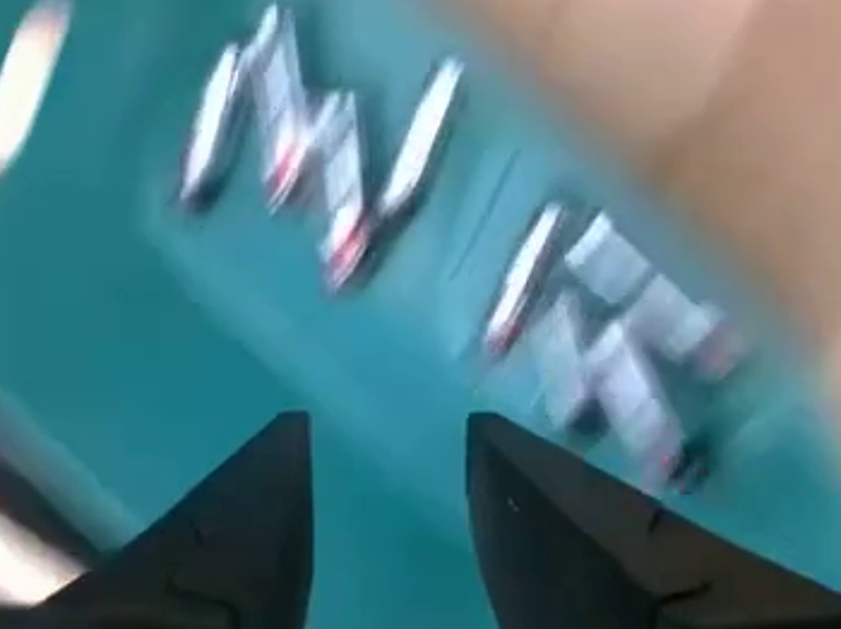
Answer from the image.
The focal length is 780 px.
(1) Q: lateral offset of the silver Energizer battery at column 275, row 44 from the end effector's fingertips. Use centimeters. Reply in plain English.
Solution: Centering the tool tip on the silver Energizer battery at column 275, row 44 calls for a sideways translation of 2.2 centimeters left.
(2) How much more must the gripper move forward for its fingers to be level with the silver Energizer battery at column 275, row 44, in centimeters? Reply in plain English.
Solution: In the gripper's forward direction, the gap from the tips to the silver Energizer battery at column 275, row 44 measures 11.5 centimeters.
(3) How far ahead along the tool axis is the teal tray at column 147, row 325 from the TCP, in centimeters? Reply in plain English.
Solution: In the gripper's forward direction, the gap from the tips to the teal tray at column 147, row 325 measures 12.4 centimeters.
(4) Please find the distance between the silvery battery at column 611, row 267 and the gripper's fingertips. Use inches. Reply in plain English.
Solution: The straight-line distance between the gripper tips and the silvery battery at column 611, row 267 is 4.2 inches.
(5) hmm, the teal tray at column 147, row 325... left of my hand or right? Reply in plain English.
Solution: To center on the teal tray at column 147, row 325, the arm must translate left.
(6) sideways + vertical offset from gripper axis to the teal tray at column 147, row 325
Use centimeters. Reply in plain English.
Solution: The sideways and vertical offset from the gripper's axis to the teal tray at column 147, row 325 is 6.3 centimeters left and 2.6 centimeters down.
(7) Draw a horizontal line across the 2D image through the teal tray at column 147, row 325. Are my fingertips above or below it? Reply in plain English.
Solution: The fingertips appear below the teal tray at column 147, row 325 in the 2D image.
